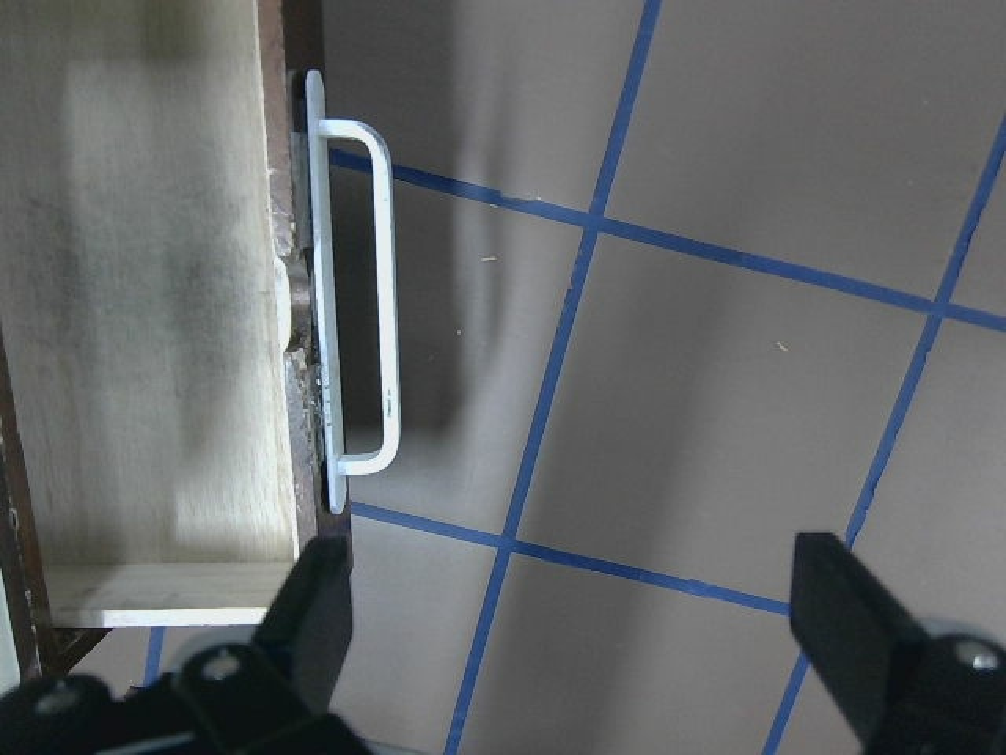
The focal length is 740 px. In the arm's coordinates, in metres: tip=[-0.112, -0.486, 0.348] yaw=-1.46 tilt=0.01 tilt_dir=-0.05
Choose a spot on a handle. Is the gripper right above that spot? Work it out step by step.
Handle: pixel (343, 464)
Where the gripper would land: (543, 333)
Gap right in the image ~ -0.098 m
Gap up in the image ~ -0.039 m
Image right, in the arm's axes = (cos(yaw), sin(yaw)) = (cos(-1.46), sin(-1.46)) = (0.111, -0.994)
Image up, in the arm's axes = (-sin(yaw), cos(yaw)) = (0.994, 0.111)
Move = gap right * image right + gap up * image up = -0.098 * (0.111, -0.994) + (-0.039) * (0.994, 0.111) = (-0.050, 0.093) m
Target = tip + move = (-0.112, -0.486) + (-0.050, 0.093) = (-0.162, -0.393) m
Length of the move = sqrt((-0.050)**2 + 0.093**2) = 0.106 m
Lined up (within 0.02 m)? 0.106 >= 0.02, so no
